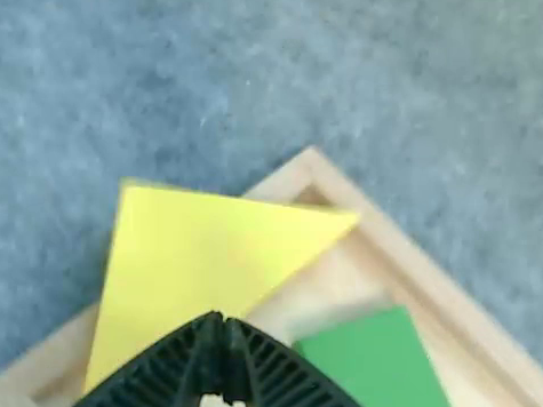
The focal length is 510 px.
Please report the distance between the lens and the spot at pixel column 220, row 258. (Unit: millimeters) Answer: 139 mm
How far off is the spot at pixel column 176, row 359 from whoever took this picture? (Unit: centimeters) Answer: 10.1 cm
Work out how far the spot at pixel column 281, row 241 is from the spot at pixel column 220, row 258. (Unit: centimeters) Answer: 1.8 cm
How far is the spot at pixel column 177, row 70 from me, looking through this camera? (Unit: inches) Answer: 7.3 in
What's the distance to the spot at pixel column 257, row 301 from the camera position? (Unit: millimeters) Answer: 140 mm
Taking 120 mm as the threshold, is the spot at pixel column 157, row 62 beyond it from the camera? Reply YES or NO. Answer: YES
